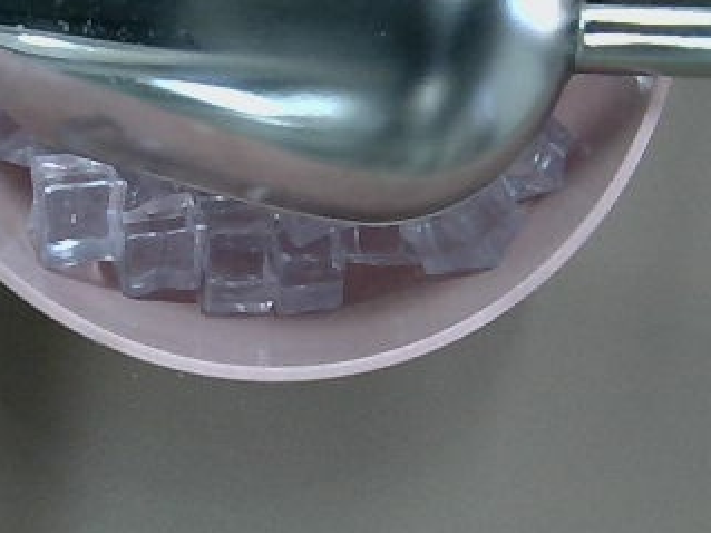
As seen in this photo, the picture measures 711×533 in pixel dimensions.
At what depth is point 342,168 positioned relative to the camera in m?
0.25

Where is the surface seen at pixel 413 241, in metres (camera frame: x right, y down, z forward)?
(0.016, -0.007, 0.289)

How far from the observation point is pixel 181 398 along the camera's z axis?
0.34 meters

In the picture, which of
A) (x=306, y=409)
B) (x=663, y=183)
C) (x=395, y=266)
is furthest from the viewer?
(x=663, y=183)

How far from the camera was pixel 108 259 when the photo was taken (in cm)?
27.6

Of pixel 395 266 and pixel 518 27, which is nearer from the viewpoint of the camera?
pixel 518 27

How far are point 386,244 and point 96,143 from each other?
8.5 cm

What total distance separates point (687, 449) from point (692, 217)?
0.08 meters

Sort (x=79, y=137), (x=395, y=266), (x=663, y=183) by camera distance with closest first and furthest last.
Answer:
(x=79, y=137) < (x=395, y=266) < (x=663, y=183)

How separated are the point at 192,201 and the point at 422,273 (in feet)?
0.22

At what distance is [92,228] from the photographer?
0.27m

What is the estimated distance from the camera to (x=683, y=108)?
37.1 centimetres

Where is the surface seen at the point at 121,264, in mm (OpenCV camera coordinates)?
(-64, -1, 279)

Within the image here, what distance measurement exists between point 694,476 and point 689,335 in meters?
0.05

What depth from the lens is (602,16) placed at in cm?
24.7

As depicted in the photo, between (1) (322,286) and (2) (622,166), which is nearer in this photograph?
(2) (622,166)

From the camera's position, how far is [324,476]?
1.126ft

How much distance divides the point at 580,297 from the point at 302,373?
14.7 cm

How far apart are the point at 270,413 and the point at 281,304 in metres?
0.06

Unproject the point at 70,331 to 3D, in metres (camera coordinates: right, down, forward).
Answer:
(-0.094, 0.021, 0.331)

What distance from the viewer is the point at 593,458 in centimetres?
36.0

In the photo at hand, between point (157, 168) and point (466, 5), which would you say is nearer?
point (466, 5)

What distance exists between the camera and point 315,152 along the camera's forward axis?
0.24 metres
